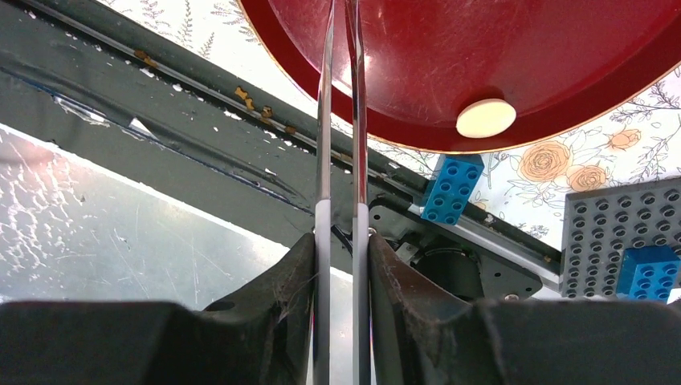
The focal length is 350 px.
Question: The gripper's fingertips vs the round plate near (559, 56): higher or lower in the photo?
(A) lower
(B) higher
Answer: (A) lower

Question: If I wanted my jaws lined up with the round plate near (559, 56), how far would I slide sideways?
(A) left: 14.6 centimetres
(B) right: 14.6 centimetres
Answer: (B) right: 14.6 centimetres

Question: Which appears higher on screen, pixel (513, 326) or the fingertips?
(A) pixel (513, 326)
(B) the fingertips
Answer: (B) the fingertips

